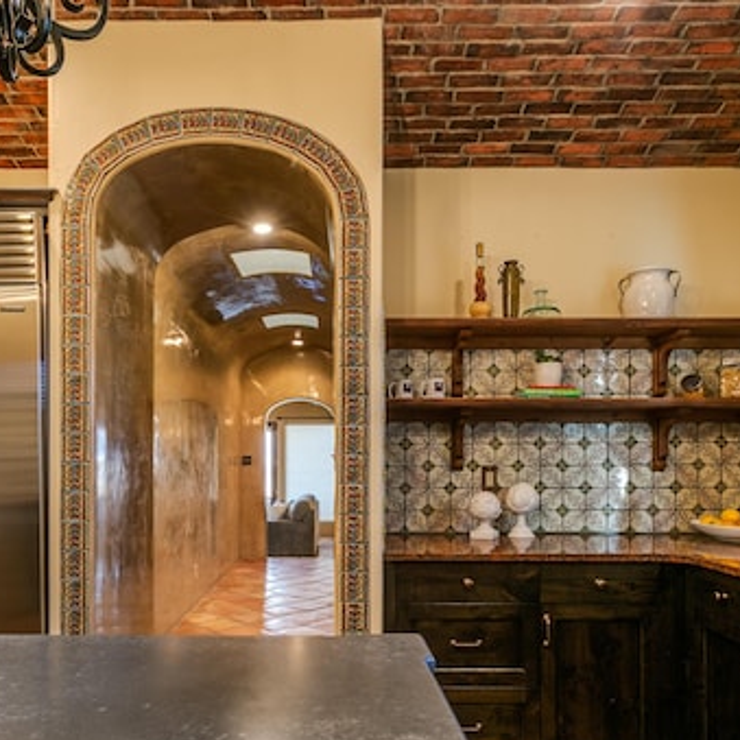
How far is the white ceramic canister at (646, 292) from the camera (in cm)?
301.4
